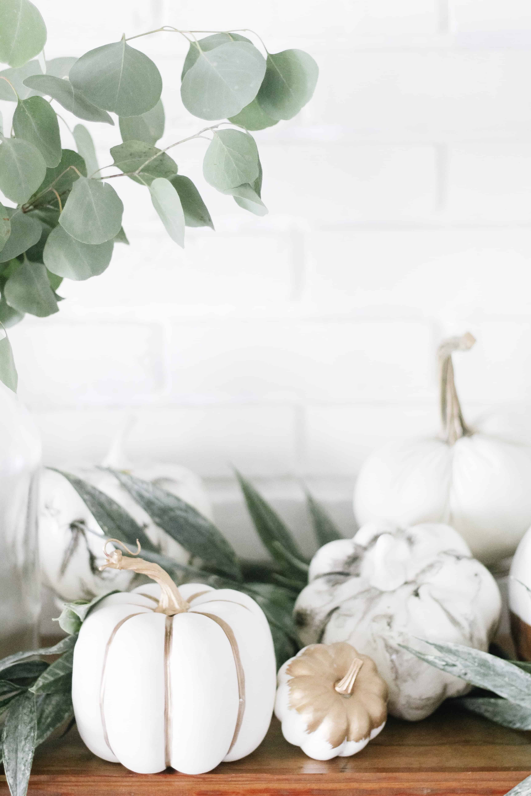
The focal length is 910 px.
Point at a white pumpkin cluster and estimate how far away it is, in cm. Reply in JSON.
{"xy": [401, 605], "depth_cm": 57.1}
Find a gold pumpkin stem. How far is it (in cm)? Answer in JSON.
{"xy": [450, 390], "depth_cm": 66.8}
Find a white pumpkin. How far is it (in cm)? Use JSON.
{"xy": [174, 674], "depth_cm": 49.2}
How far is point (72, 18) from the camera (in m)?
0.723
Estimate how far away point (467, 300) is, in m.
0.750
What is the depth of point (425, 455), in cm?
66.1
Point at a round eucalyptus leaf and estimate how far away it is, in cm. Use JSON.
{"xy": [118, 79], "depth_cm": 46.7}
